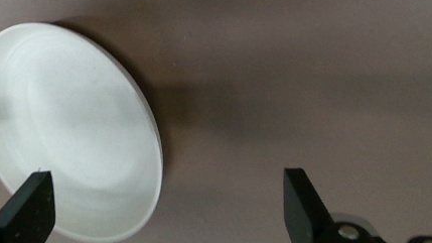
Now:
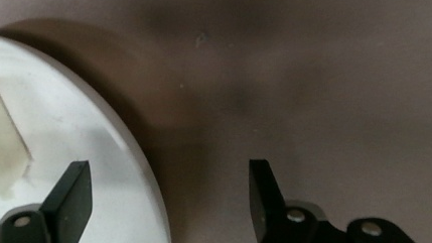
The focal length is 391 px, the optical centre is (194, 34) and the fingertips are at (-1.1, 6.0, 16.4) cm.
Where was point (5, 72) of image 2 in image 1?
[59, 49]
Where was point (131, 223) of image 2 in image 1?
[139, 151]
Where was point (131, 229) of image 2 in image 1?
[138, 154]
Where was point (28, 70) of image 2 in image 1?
[75, 48]
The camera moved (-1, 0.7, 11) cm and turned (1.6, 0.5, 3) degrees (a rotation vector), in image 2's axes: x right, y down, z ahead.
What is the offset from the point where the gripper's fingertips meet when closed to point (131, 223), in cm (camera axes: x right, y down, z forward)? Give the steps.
In image 1: (139, 151)
Lens distortion: small
With the camera's turn undone = (139, 151) rotated by (-1.6, -0.5, -3) degrees = (142, 166)
Shift in y = 166 - 223 = -57 px
Pixels from centre = 166 - 34 = 132 px
Depth = (focal length * move down - pixels from centre * move ahead) / shift = (391 * 0.7 - 132 * 11) / (-57) = (273.7 - 1452) / (-57) = -1178.3 / (-57) = 20.7 cm
Right of the camera = (x - centre x) * depth / focal length = (131 - 194) * 20.7 / 391 = -3.3 cm
Down from the camera = (y - centre y) * depth / focal length = (223 - 34) * 20.7 / 391 = 10.0 cm
From the fingertips = (right, down, depth) - fingertips = (-3.3, 10.0, 20.7) - (-1.1, 6.0, 16.4) = (-2.2, 4.0, 4.3) cm
Between the fingers? no
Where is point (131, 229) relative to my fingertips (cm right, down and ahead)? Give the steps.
In image 1: (138, 154)
Lens distortion: small
With the camera's turn undone = (138, 154) rotated by (-1.6, -0.5, -3) degrees = (141, 169)
Shift in y = 169 - 229 = -60 px
Pixels from centre = 169 - 34 = 135 px
Depth = (focal length * move down - pixels from centre * move ahead) / shift = (391 * 0.7 - 135 * 11) / (-60) = (273.7 - 1485) / (-60) = -1211.3 / (-60) = 20.2 cm
Right of the camera = (x - centre x) * depth / focal length = (131 - 194) * 20.2 / 391 = -3.3 cm
Down from the camera = (y - centre y) * depth / focal length = (229 - 34) * 20.2 / 391 = 10.1 cm
From the fingertips = (right, down, depth) - fingertips = (-3.3, 10.1, 20.2) - (-1.1, 6.0, 16.4) = (-2.2, 4.1, 3.8) cm
Between the fingers? no
